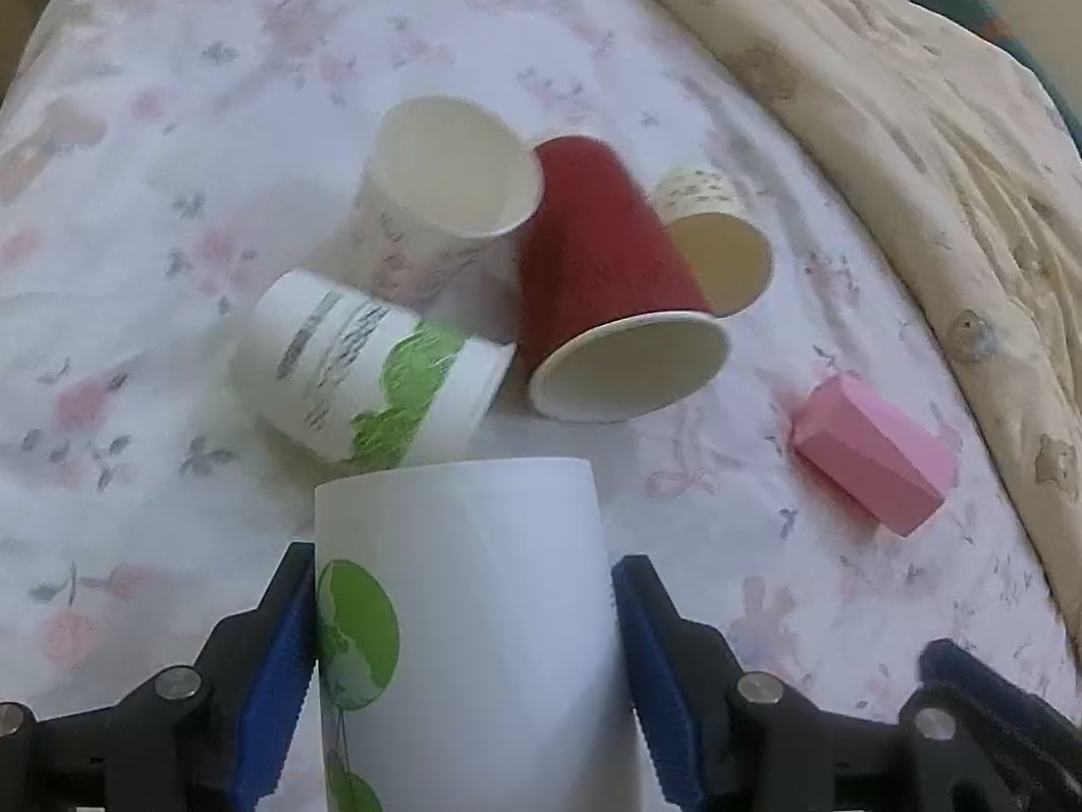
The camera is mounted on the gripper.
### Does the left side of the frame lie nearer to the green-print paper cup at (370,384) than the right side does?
Yes.

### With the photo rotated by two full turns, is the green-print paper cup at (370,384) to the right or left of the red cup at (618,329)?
Left.

